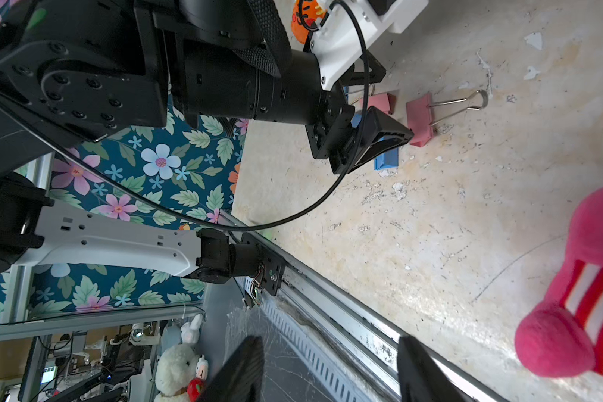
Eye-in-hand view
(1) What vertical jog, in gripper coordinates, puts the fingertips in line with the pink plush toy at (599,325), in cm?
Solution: down by 3.0
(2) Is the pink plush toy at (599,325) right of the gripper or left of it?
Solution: right
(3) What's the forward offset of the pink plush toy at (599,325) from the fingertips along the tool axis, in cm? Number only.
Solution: 3.5
